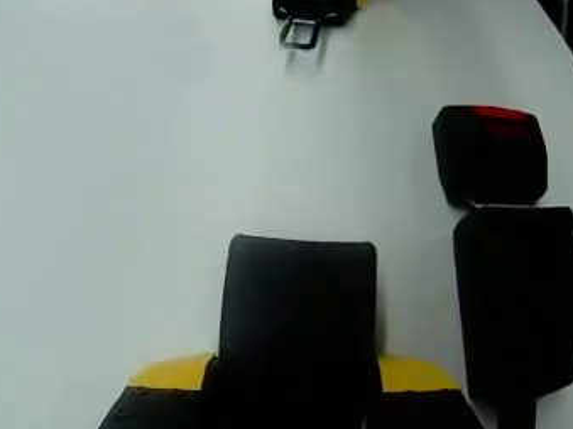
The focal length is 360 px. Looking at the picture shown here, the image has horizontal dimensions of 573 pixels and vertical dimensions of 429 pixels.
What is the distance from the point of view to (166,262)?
143 millimetres

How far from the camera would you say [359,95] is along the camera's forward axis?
176 millimetres

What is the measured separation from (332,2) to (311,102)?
0.074 m

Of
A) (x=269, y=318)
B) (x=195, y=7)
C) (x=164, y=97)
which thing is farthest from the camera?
(x=195, y=7)

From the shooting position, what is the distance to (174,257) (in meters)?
0.144

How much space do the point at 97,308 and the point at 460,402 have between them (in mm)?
138

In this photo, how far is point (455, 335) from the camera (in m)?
0.127

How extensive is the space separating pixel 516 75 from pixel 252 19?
17.6 centimetres

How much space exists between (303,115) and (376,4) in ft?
0.379

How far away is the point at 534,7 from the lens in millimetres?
219

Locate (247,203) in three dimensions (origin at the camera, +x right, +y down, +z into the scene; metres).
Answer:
(-0.017, -0.005, 0.153)

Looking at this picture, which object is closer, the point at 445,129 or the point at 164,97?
the point at 445,129

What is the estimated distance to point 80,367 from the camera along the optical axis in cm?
12.3

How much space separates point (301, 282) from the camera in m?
0.102

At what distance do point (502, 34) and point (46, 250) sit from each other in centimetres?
31.3

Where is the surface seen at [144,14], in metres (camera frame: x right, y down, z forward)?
(-0.103, -0.142, 0.215)

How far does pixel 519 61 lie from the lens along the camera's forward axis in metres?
0.189

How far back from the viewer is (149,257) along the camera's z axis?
144 mm

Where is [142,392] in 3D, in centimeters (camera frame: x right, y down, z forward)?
(-3.8, 4.8, 8.2)

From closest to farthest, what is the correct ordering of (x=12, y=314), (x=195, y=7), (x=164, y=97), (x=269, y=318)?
(x=269, y=318) → (x=12, y=314) → (x=164, y=97) → (x=195, y=7)

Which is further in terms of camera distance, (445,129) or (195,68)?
(195,68)

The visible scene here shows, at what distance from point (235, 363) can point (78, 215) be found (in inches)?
4.34

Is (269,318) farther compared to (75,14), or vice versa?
(75,14)
